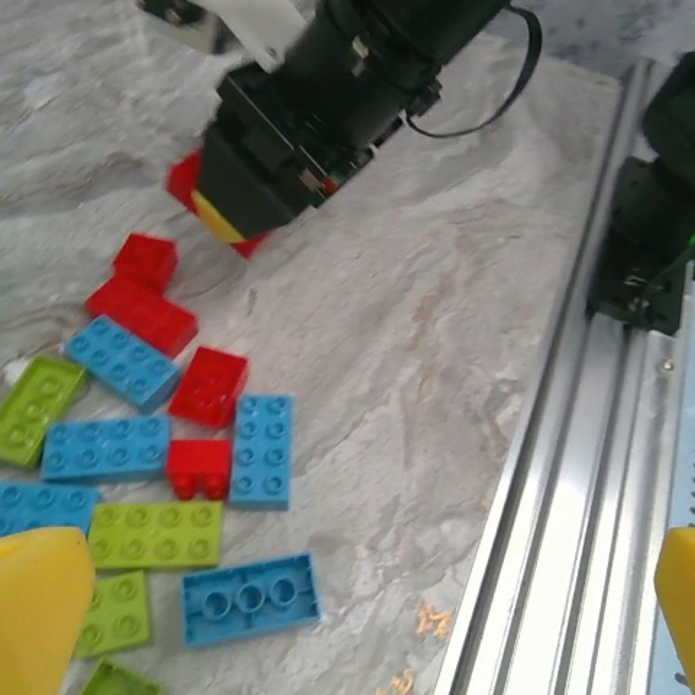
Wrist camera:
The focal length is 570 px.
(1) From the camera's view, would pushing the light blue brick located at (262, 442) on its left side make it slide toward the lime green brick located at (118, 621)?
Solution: No
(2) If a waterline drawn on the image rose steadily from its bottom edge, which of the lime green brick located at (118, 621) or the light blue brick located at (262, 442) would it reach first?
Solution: The lime green brick
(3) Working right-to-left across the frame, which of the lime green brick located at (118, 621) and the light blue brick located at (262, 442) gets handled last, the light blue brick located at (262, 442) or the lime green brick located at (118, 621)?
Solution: The lime green brick
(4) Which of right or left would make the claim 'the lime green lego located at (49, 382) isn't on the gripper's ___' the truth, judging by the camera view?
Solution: Right
